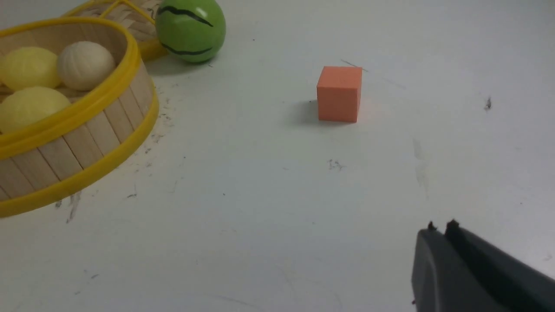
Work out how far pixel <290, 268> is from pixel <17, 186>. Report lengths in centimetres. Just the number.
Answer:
21.9
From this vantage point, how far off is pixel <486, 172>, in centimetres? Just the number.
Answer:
27.6
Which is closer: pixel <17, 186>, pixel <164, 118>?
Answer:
pixel <17, 186>
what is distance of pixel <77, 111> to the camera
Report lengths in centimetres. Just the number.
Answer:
29.4
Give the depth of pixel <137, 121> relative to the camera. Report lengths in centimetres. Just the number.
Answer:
34.0
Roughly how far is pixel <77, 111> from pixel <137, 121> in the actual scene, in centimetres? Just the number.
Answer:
5.3
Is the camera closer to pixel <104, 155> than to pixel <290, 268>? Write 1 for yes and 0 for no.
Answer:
0
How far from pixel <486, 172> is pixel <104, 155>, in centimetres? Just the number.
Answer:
29.3
